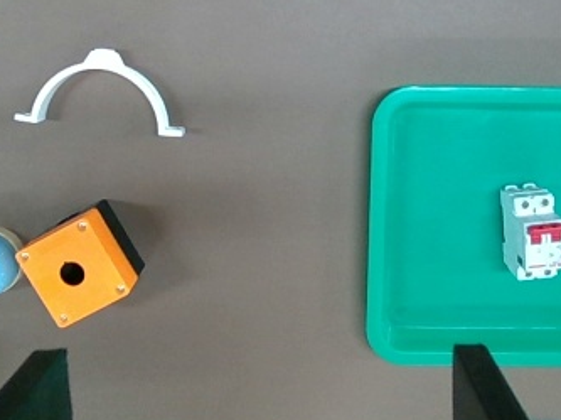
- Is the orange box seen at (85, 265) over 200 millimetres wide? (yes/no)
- No
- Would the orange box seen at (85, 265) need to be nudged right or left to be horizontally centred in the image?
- Right
